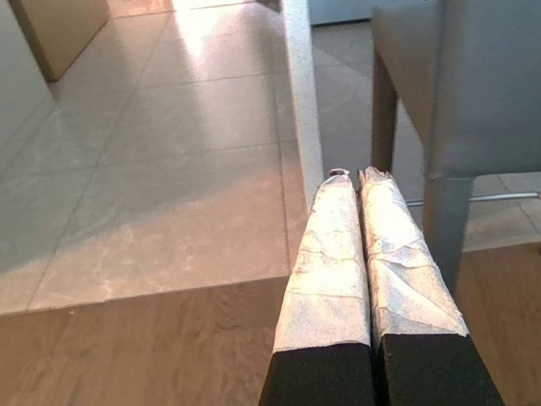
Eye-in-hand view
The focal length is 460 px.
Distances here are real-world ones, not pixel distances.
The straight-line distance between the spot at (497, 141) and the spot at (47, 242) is 126.1cm.
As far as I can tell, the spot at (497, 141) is 39.4cm from the camera.
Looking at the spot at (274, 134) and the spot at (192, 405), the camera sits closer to the spot at (192, 405).
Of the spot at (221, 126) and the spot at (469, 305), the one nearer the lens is the spot at (469, 305).
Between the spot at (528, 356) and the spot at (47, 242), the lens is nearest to the spot at (528, 356).
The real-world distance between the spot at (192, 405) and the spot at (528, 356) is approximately 66.1cm.
